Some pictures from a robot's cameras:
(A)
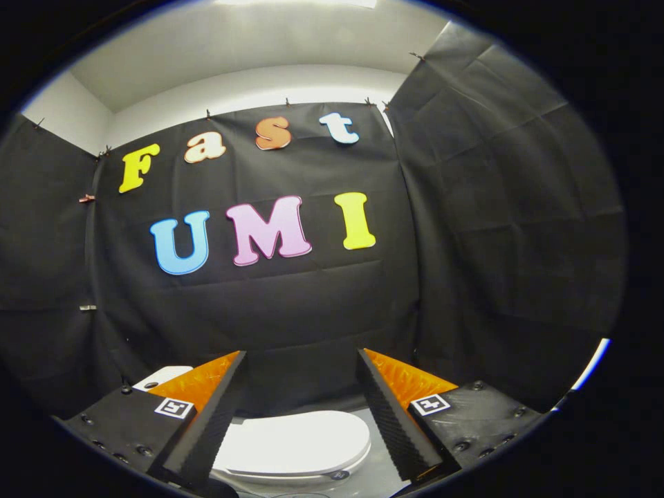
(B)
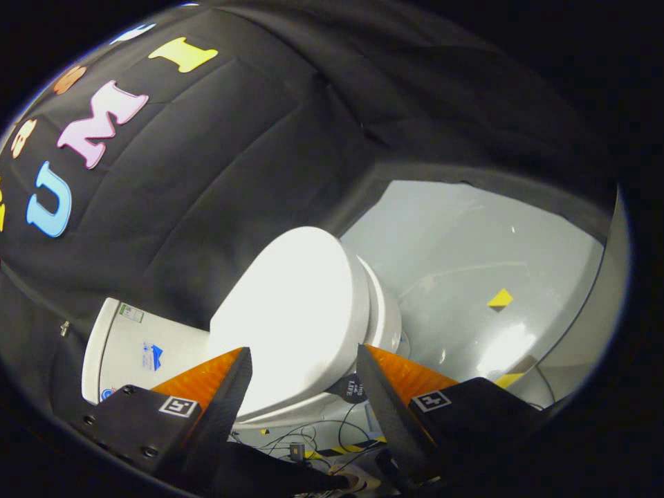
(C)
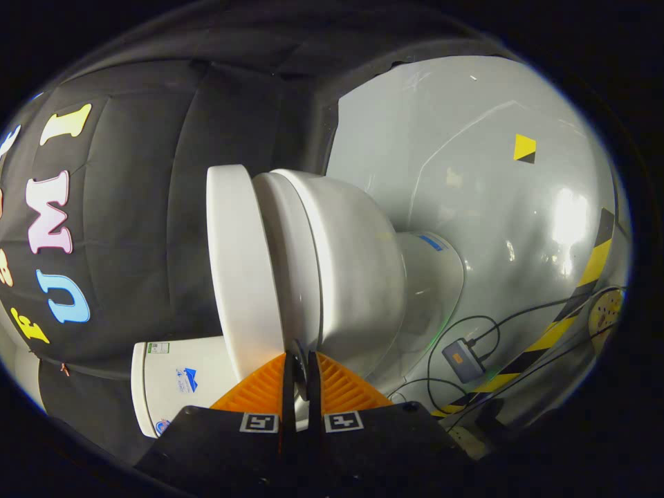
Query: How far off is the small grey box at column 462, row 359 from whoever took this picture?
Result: 34.0 centimetres
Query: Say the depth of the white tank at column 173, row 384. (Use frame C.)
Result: 32.8 centimetres
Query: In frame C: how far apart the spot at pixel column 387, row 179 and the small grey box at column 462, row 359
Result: 52.3 centimetres
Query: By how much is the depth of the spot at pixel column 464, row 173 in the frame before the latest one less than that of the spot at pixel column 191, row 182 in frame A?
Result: 32.5 centimetres
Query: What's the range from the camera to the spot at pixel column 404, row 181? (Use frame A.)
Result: 129.1 centimetres
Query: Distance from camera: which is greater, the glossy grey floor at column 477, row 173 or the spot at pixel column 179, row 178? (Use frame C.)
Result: the spot at pixel column 179, row 178
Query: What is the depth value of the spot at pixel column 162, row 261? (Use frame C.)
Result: 70.2 centimetres
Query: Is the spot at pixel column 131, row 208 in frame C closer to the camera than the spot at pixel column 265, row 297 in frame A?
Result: yes
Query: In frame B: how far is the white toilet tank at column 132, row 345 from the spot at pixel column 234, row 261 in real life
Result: 62.7 centimetres
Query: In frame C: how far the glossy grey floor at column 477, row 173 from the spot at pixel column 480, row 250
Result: 16.2 centimetres
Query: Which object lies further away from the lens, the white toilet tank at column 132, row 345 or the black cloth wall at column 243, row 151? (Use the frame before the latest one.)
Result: the black cloth wall
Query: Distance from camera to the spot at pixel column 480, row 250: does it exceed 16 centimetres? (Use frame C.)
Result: yes
